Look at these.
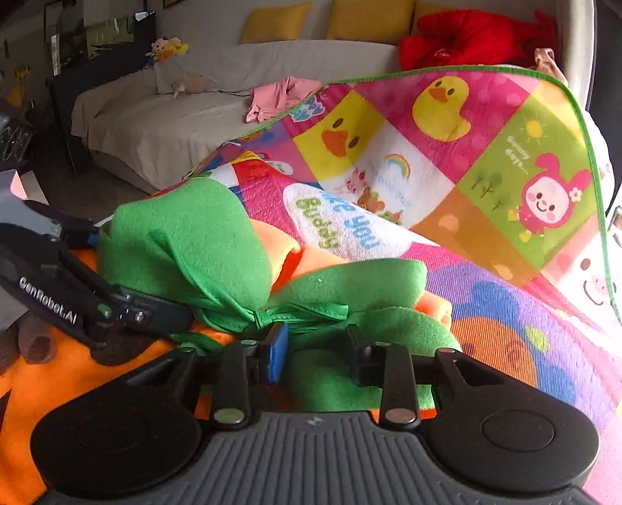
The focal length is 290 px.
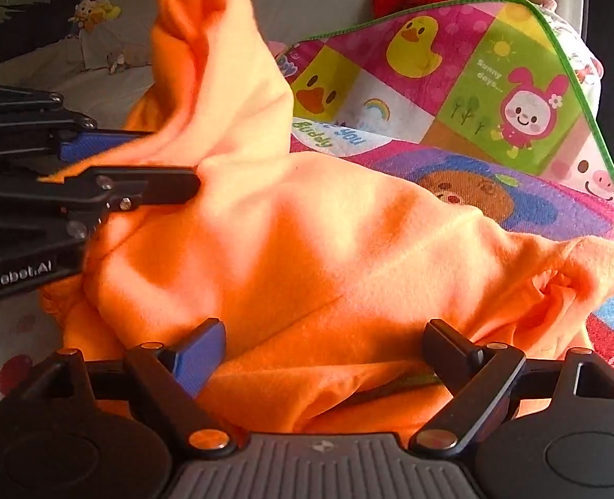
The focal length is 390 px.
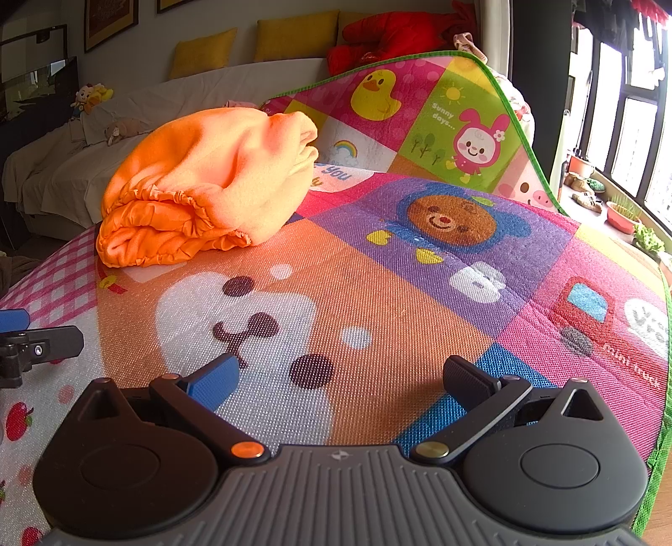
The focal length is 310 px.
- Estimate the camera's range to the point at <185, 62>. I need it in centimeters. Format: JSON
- {"result_cm": 119.6}
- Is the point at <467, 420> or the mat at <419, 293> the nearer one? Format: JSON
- {"result": "point at <467, 420>"}
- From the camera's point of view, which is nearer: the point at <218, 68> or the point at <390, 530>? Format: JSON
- {"result": "point at <390, 530>"}
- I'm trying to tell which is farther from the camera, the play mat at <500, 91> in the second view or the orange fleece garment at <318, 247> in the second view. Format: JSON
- {"result": "play mat"}
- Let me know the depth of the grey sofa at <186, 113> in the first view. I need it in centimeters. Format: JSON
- {"result_cm": 96.9}
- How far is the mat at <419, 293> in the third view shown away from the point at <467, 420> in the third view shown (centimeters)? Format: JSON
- {"result_cm": 13.4}
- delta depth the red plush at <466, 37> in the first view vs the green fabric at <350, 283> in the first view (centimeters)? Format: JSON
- {"result_cm": 39.8}
